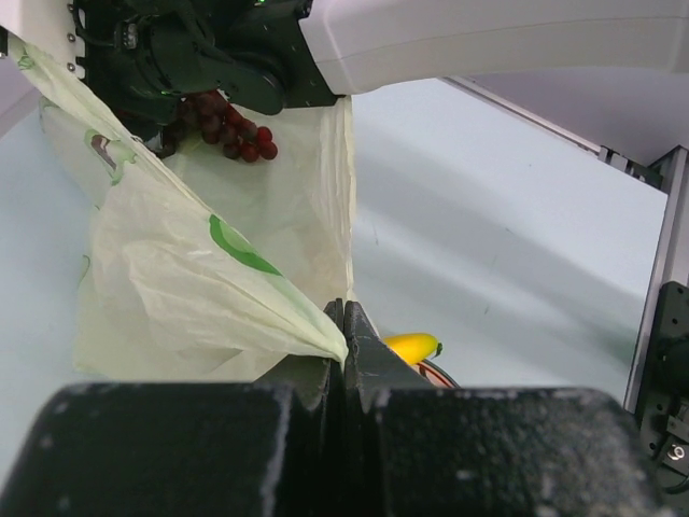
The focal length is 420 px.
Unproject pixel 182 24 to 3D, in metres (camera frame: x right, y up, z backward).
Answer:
(-0.098, 0.140, -0.243)

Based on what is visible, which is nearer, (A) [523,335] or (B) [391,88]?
(A) [523,335]

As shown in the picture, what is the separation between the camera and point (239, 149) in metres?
0.403

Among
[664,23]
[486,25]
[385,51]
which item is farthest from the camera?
[385,51]

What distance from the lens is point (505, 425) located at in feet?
0.107

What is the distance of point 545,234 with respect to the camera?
0.486 m

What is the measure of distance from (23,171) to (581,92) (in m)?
0.669

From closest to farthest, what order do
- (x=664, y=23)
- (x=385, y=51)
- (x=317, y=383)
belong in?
1. (x=317, y=383)
2. (x=664, y=23)
3. (x=385, y=51)

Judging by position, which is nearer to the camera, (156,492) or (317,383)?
(156,492)

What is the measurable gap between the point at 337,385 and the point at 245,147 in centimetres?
35.4

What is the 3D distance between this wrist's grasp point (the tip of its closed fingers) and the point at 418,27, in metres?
0.136

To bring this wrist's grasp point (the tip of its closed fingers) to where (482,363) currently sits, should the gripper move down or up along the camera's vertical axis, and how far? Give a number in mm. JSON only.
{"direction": "down", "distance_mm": 81}

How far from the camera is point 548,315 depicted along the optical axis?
0.448 metres

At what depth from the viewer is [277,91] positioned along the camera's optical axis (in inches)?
9.11

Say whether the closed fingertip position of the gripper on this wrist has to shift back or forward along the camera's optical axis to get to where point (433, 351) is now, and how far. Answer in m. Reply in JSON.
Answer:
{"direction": "forward", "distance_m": 0.192}

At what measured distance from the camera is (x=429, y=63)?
20.2cm

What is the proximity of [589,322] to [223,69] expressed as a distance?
431 mm

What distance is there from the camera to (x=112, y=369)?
0.349 meters

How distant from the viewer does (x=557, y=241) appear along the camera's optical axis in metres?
0.485

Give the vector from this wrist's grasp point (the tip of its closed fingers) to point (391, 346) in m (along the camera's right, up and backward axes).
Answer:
(0.035, -0.047, -0.180)

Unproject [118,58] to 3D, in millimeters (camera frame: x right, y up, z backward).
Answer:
(-160, 143, -289)

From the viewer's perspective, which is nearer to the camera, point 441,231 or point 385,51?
point 385,51

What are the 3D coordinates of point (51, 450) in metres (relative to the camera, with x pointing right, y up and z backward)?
(-0.022, -0.014, -0.031)

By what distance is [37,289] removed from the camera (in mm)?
382

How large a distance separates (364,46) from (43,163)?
15.69 inches

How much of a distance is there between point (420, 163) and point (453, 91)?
0.134 meters

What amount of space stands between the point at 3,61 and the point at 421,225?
18.54 inches
